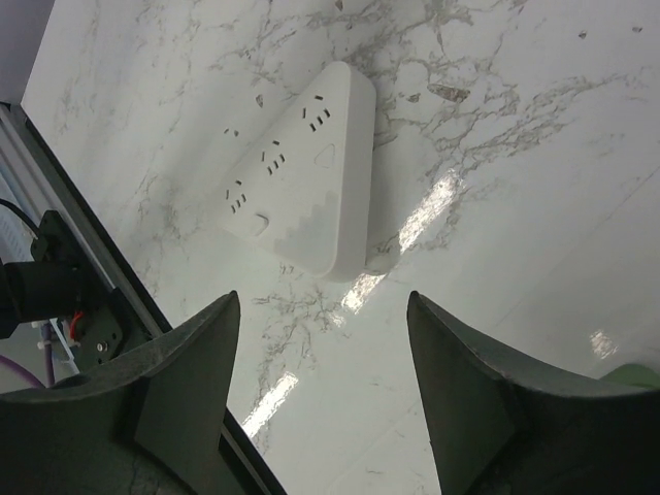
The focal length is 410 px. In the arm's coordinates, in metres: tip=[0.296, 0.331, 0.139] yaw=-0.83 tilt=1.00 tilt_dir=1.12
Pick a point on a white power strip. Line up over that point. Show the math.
White power strip: at (294, 198)
Spot straight below the gripper: (420, 286)
Gap right in the picture ≈ -0.067 m
Gap up in the picture ≈ 0.056 m
Picture right, in the arm's axes = (cos(yaw), sin(yaw)) = (cos(-0.83), sin(-0.83)) = (0.675, -0.738)
Picture up, in the arm's axes = (-sin(yaw), cos(yaw)) = (0.738, 0.675)
Move = gap right * picture right + gap up * picture up = -0.067 * (0.675, -0.738) + 0.056 * (0.738, 0.675) = (-0.004, 0.087) m
Goal = tip + move = (0.296, 0.331) + (-0.004, 0.087) = (0.292, 0.418) m
Distance to move = sqrt((-0.004)^2 + 0.087^2) = 0.087 m
Already lined up (within 0.02 m)? 0.087 >= 0.02, so no
